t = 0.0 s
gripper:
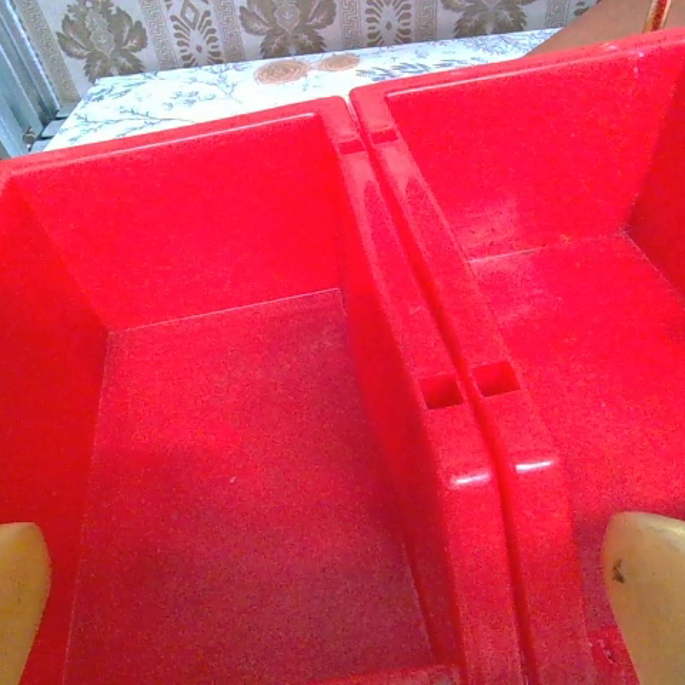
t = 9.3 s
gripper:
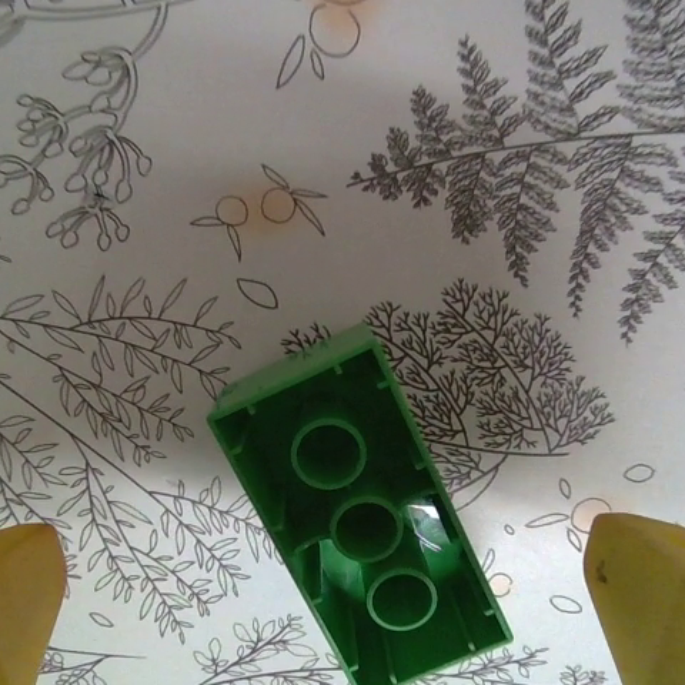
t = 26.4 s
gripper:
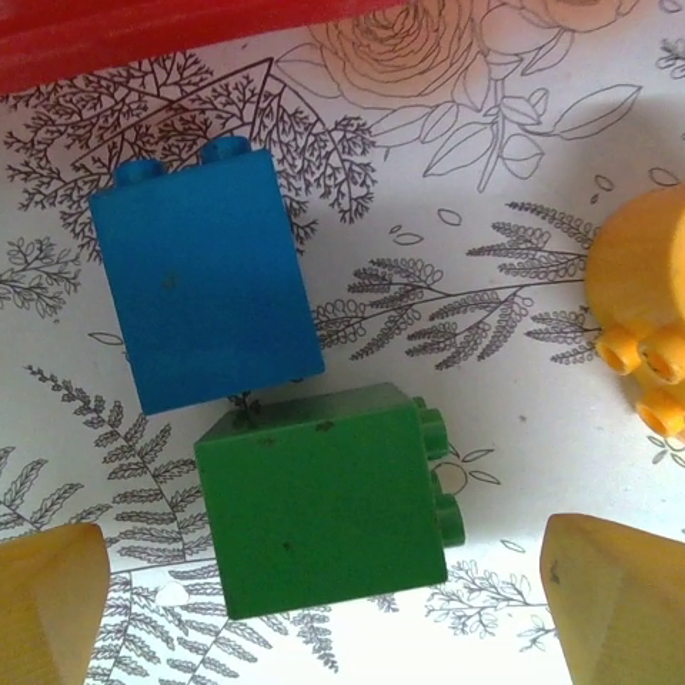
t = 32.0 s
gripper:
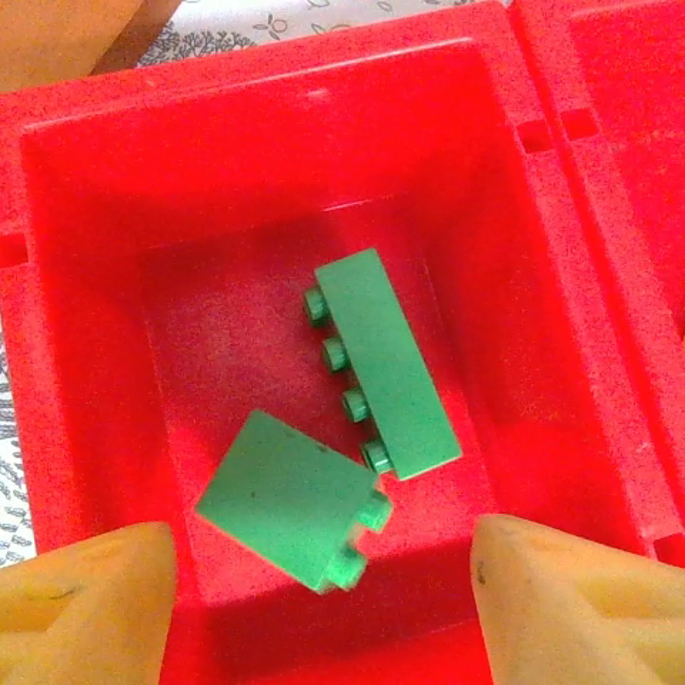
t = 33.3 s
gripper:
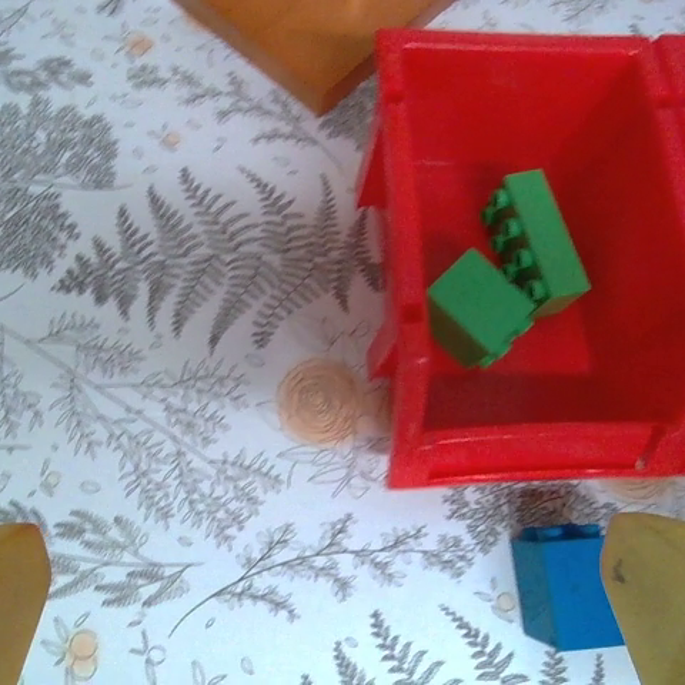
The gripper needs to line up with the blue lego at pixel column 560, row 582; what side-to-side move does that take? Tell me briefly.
Best guess: 9.2 cm to the right.
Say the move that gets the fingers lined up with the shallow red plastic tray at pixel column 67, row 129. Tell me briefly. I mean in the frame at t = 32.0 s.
5.4 cm to the left and 6.2 cm up, then it's aligned.
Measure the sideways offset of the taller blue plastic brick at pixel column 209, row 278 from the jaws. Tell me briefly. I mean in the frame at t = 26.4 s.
For the taller blue plastic brick at pixel column 209, row 278: 1.9 cm to the left.
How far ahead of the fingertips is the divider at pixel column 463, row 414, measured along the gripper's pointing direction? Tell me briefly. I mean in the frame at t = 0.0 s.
1.2 cm in the pointing direction.
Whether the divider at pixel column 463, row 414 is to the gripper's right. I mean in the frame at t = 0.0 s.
yes
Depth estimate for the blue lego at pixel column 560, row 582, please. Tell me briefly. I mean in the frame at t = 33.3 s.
I'd estimate 20.9 cm.
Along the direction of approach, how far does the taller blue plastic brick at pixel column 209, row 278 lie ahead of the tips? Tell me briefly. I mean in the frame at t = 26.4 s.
1.8 cm in the pointing direction.
